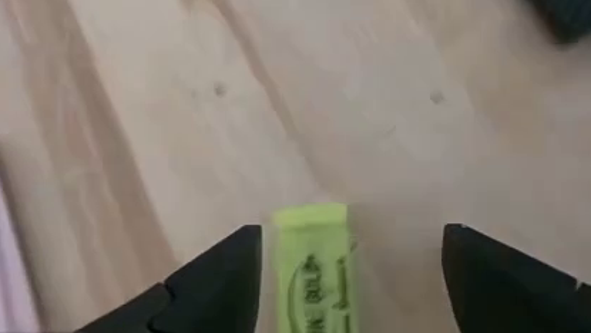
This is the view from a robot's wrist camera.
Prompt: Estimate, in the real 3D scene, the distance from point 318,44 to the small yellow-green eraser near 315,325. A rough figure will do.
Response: Roughly 8cm.

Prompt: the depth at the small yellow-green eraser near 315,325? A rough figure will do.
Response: Somewhere near 12cm.

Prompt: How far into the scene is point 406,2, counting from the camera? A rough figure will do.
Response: 14cm or so.

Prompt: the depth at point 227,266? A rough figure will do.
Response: Depth: 8cm.

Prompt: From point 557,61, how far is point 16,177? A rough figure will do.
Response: Roughly 17cm.

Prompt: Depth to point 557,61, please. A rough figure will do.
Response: Close to 13cm.

